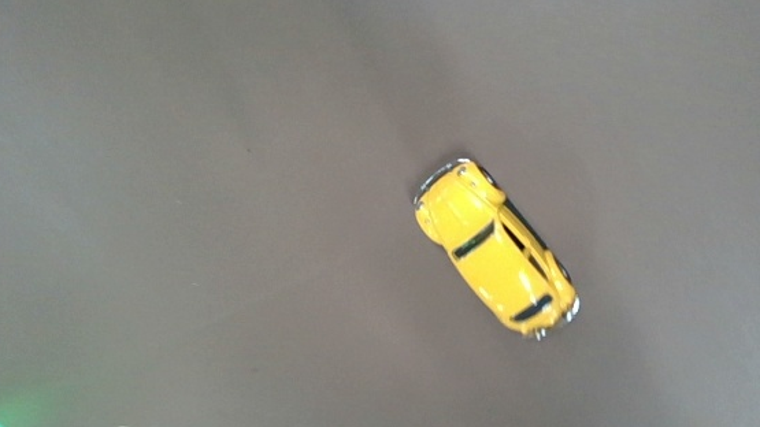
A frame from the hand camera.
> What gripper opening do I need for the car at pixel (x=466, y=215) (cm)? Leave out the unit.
4.9
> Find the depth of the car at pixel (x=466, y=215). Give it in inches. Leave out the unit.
11.2
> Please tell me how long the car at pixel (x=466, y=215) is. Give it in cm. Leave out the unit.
11.2
